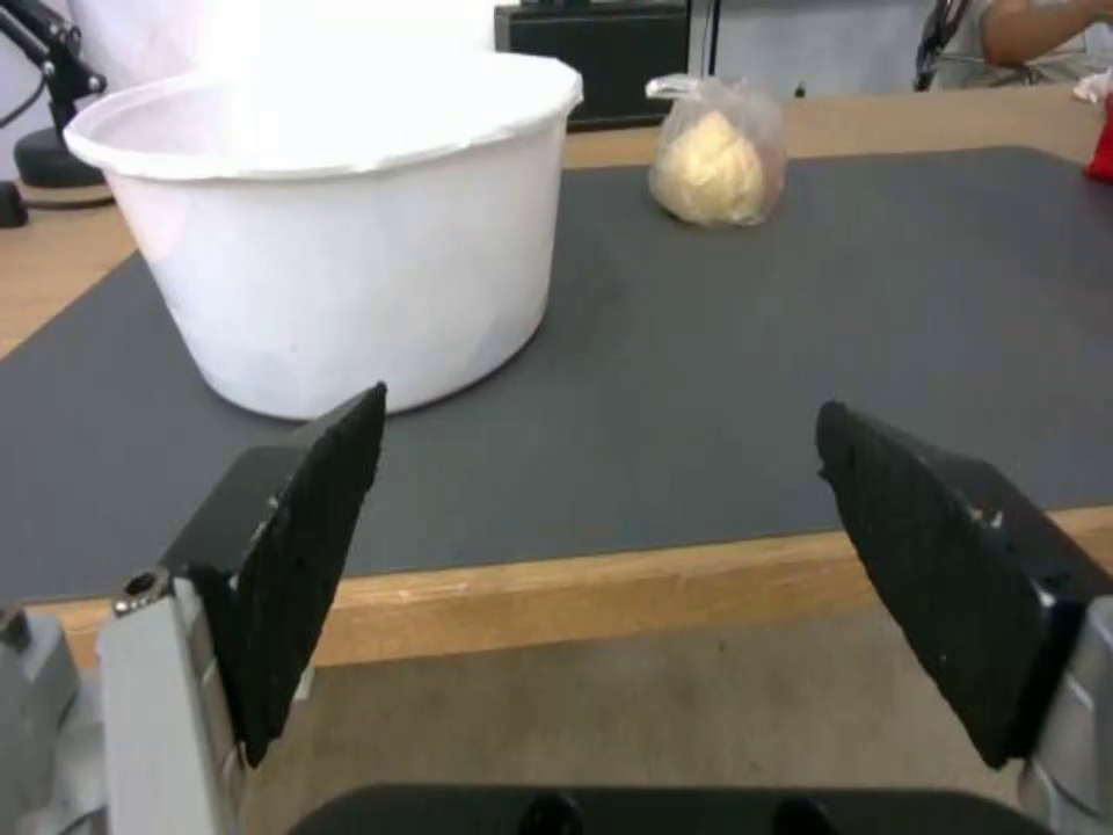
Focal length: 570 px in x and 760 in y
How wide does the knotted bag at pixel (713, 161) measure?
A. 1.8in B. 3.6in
B
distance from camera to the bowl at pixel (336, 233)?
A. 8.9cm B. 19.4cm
B
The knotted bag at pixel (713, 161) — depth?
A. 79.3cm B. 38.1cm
B
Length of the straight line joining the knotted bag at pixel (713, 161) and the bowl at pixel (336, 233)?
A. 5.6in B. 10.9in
B
